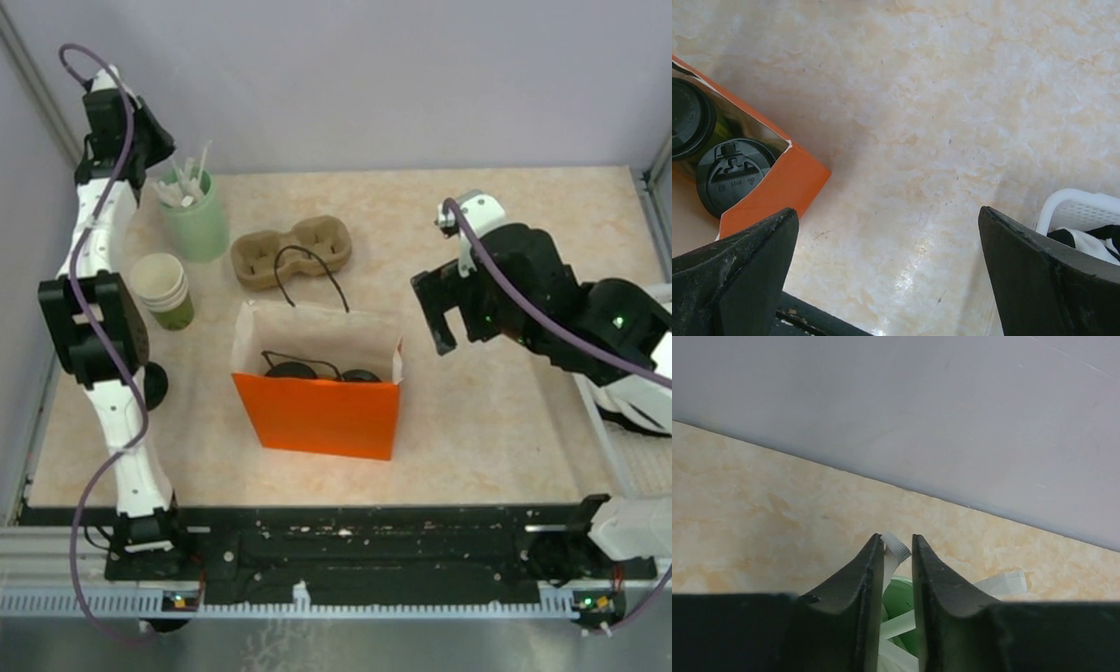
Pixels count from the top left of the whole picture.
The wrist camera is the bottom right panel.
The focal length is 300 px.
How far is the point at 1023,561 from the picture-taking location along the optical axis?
0.42 m

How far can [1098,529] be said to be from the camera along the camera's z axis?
436mm

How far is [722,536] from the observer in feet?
1.00

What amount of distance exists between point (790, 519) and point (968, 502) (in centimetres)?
23.1

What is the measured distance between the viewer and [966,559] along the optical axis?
39.4 cm

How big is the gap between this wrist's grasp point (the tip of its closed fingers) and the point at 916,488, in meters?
0.25

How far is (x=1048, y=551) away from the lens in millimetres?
445

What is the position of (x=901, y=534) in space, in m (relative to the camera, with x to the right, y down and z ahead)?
(0.006, 0.037, 0.371)

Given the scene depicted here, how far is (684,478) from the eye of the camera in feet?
1.00

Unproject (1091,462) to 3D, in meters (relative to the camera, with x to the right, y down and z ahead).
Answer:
(0.186, -0.039, 0.285)

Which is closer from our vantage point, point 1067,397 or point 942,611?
point 942,611

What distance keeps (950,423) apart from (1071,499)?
0.20 meters

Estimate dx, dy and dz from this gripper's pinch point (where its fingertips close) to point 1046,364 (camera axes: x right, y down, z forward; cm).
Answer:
(9.6, -10.9, 4.3)

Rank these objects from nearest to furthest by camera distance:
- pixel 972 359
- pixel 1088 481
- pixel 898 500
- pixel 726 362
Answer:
pixel 972 359 → pixel 726 362 → pixel 1088 481 → pixel 898 500

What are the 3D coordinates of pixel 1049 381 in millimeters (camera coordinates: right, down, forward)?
(105, -83, 204)

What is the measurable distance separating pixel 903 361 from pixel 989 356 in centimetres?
5.7

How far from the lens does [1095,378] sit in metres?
0.20

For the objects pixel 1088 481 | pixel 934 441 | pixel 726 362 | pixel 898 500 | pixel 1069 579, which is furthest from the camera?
pixel 1069 579

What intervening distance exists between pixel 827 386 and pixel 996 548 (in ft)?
0.99

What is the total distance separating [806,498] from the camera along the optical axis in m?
0.34

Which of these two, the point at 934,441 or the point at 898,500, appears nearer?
the point at 934,441

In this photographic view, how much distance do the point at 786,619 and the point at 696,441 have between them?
351 millimetres

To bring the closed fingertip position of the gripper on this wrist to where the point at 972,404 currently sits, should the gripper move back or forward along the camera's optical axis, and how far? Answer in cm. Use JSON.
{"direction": "forward", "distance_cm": 8.9}

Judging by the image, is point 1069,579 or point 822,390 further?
point 1069,579

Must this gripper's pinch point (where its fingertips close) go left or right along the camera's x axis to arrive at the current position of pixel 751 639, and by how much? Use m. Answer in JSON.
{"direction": "left", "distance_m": 0.016}

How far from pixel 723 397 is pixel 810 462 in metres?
0.11

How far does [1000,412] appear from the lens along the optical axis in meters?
0.24
